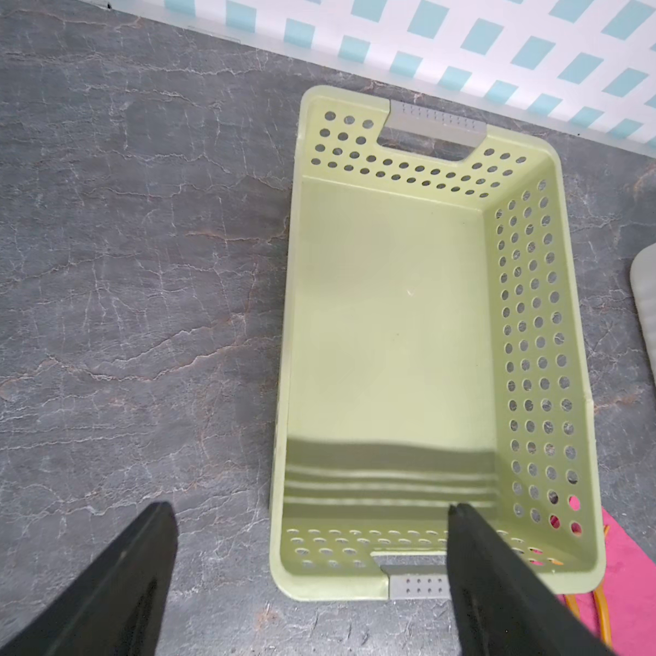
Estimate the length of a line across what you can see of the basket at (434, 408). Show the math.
Physical size ~ 29.6 cm
Edge pixels: (437, 112), (437, 596)
Apparent size = 596 - 112 = 484 px
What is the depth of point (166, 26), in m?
0.340
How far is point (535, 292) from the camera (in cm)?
29.5
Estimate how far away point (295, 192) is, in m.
0.235
